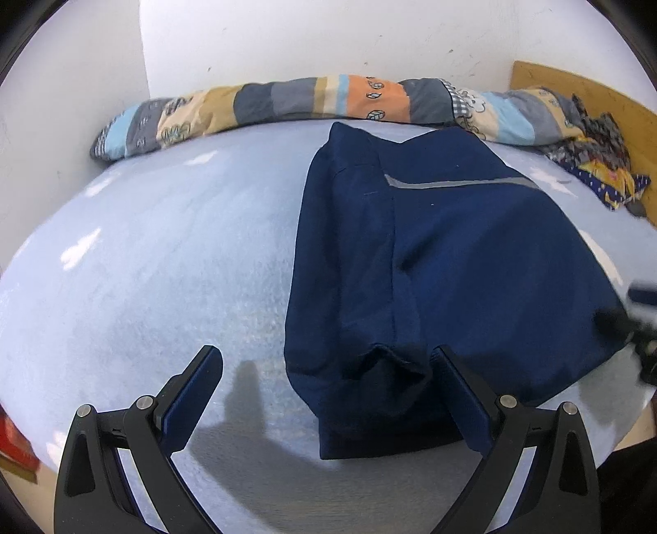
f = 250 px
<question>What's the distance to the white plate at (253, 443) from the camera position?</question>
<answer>I don't see a white plate.</answer>
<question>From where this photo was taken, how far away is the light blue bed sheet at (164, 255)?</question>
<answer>20.9 cm</answer>
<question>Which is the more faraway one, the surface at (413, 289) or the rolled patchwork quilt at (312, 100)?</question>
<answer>the rolled patchwork quilt at (312, 100)</answer>
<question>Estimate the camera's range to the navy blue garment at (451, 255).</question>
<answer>13.7 cm</answer>
